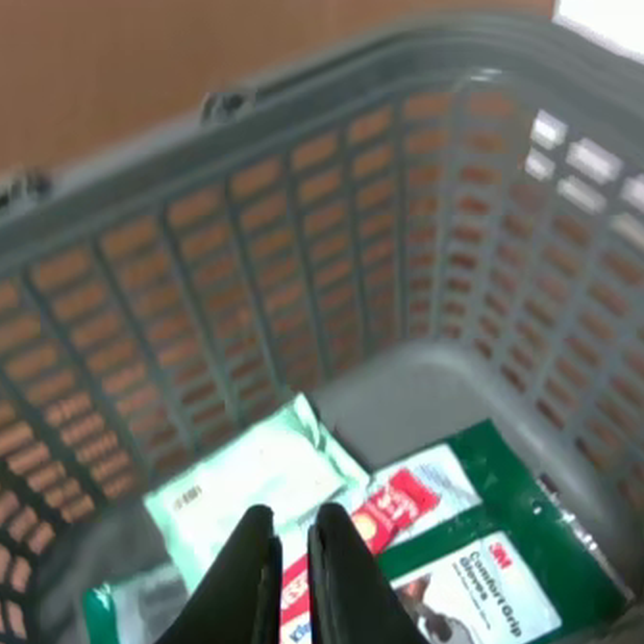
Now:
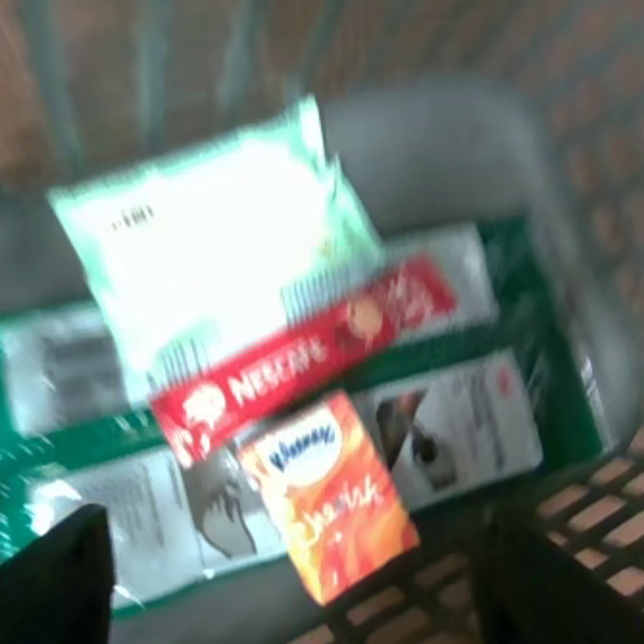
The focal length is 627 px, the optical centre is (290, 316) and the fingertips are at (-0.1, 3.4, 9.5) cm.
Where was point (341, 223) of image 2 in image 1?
[332, 466]
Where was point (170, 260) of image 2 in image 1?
[214, 518]
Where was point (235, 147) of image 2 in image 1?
[250, 436]
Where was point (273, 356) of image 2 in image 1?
[297, 573]
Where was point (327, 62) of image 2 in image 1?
[292, 369]
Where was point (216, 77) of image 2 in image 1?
[223, 406]
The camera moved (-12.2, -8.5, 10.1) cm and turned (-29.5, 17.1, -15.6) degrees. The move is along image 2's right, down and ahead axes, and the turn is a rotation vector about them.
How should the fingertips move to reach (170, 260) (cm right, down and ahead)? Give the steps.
In image 1: (214, 518)
Lens distortion: small
Without the rotation = (214, 518) rotated by (29.5, -17.1, 15.6) degrees = (2, 134)
Shift in x = 2 − 170 = -168 px
Pixels from centre = 2 − 290 = -288 px
Depth = (focal length × move right − pixels from centre × move ahead) ÷ shift = (627 × (-12.2) − (-288) × 10.1) ÷ (-168) = (-7649.4 − (-2908.8)) ÷ (-168) = -4740.6 ÷ (-168) = 28.2 cm
Right of the camera = (x − centre x) × depth ÷ focal length = (170 − 290) × 28.2 ÷ 627 = -5.4 cm
Down from the camera = (y − centre y) × depth ÷ focal length = (260 − 316) × 28.2 ÷ 627 = -2.5 cm
Offset = (right, down, depth) − fingertips = (-5.4, -2.5, 28.2) − (-0.1, 3.4, 9.5) = (-5.3, -5.9, 18.7) cm
Would closing now pinch that exact spot? no
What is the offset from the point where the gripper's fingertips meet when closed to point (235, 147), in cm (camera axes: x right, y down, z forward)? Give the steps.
In image 1: (250, 436)
Lens distortion: small
Without the rotation = (250, 436) rotated by (29.5, -17.1, 15.6) degrees = (57, 56)
Shift in x = 57 − 235 = -178 px
Pixels from centre = 57 − 290 = -233 px
Depth = (focal length × move right − pixels from centre × move ahead) ÷ shift = (627 × (-12.2) − (-233) × 10.1) ÷ (-178) = (-7649.4 − (-2353.3)) ÷ (-178) = -5296.1 ÷ (-178) = 29.8 cm
Right of the camera = (x − centre x) × depth ÷ focal length = (235 − 290) × 29.8 ÷ 627 = -2.6 cm
Down from the camera = (y − centre y) × depth ÷ focal length = (147 − 316) × 29.8 ÷ 627 = -8.0 cm
Offset = (right, down, depth) − fingertips = (-2.6, -8.0, 29.8) − (-0.1, 3.4, 9.5) = (-2.5, -11.4, 20.3) cm
Would closing now pinch that exact spot? no
